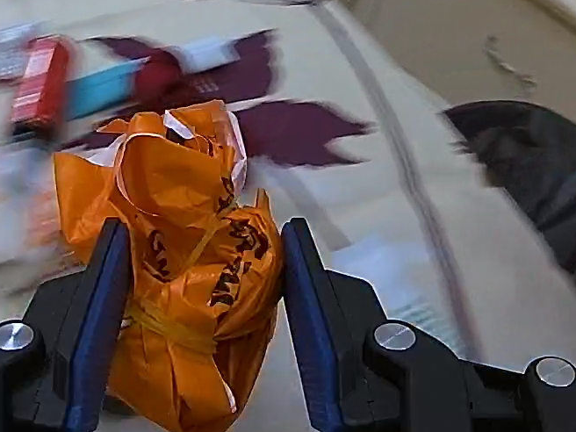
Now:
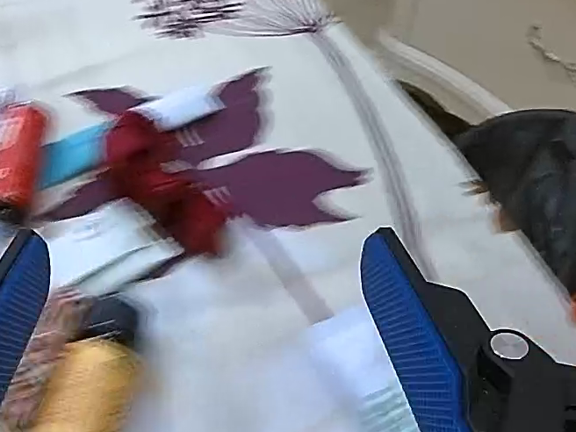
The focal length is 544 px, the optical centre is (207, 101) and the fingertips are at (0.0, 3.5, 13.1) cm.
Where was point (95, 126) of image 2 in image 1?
[119, 66]
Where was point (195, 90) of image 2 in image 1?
[212, 41]
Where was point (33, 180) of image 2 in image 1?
[60, 110]
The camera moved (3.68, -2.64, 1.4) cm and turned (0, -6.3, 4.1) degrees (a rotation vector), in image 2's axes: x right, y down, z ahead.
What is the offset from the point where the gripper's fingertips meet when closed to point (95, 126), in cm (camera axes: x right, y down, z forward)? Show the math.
Same point in image 1: (119, 66)
Lens distortion: small
Corrected for the turn = (119, 66) rotated by (0, 6.3, -4.1) degrees = (177, 71)
Disparity in x = 177 − 95 = 82 px
Pixels from centre = 177 − 207 = -30 px
Depth = (focal length × move right − pixels from centre × move ahead) ÷ disparity = (544 × 3.68 − (-30) × 1.4) ÷ 82 = (2001.92 − (-42)) ÷ 82 = 2043.92 ÷ 82 = 24.9 cm
Right of the camera = (x − centre x) × depth ÷ focal length = (95 − 207) × 24.9 ÷ 544 = -5.1 cm
Down from the camera = (y − centre y) × depth ÷ focal length = (126 − 101) × 24.9 ÷ 544 = 1.1 cm
From the fingertips = (right, down, depth) − fingertips = (-5.1, 1.1, 24.9) − (0.0, 3.5, 13.1) = (-5.1, -2.4, 11.8) cm
Between the fingers? no
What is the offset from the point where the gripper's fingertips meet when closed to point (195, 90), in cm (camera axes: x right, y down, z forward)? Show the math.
Same point in image 1: (212, 41)
Lens distortion: small
Corrected for the turn = (212, 41) rotated by (0, 6.3, -4.1) degrees = (268, 38)
Disparity in x = 268 − 195 = 73 px
Pixels from centre = 268 − 207 = 61 px
Depth = (focal length × move right − pixels from centre × move ahead) ÷ disparity = (544 × 3.68 − 61 × 1.4) ÷ 73 = (2001.92 − 85.4) ÷ 73 = 1916.52 ÷ 73 = 26.3 cm
Right of the camera = (x − centre x) × depth ÷ focal length = (195 − 207) × 26.3 ÷ 544 = -0.6 cm
Down from the camera = (y − centre y) × depth ÷ focal length = (90 − 101) × 26.3 ÷ 544 = -0.5 cm
From the fingertips = (right, down, depth) − fingertips = (-0.6, -0.5, 26.3) − (0.0, 3.5, 13.1) = (-0.6, -4.0, 13.2) cm
Between the fingers? no
